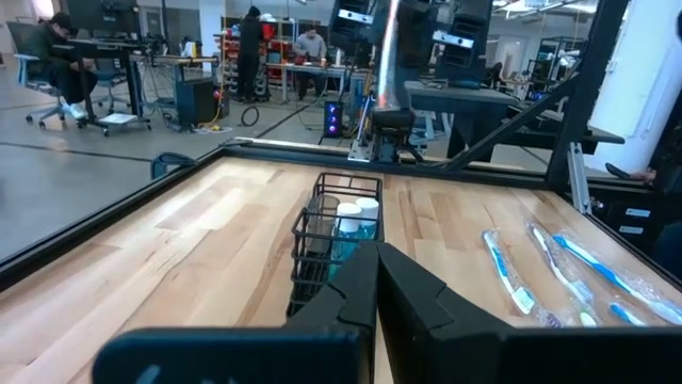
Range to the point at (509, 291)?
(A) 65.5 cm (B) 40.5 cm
B
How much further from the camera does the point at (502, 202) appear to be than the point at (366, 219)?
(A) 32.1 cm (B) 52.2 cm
A
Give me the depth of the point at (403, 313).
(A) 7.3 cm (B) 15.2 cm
A
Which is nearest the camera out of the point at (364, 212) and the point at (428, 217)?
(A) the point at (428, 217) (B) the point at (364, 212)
B
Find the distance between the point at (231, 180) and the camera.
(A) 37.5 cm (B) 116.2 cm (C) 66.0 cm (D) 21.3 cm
C
